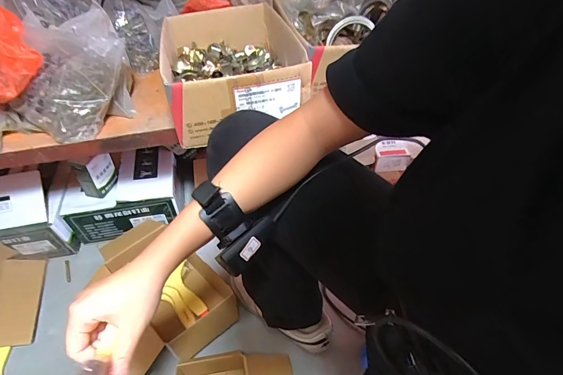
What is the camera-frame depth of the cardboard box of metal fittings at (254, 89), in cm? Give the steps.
Edge pixels: (160, 73), (312, 73)
True size parallel to the image plane ≈ 25.2 cm
Size in the image = 312 - 160 = 152 px
Focal length ≈ 330 px
Distance from the camera = focal length × true size / size in the image = 330 × 25.2 / 152 = 54.7 cm
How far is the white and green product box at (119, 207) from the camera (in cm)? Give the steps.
Edge pixels: (59, 213), (179, 178)
True size parallel to the image plane ≈ 30.4 cm
Size in the image = √((179 - 59)² + (213 - 178)²) = 125 px
Distance from the camera = focal length × true size / size in the image = 330 × 30.4 / 125 = 80.3 cm
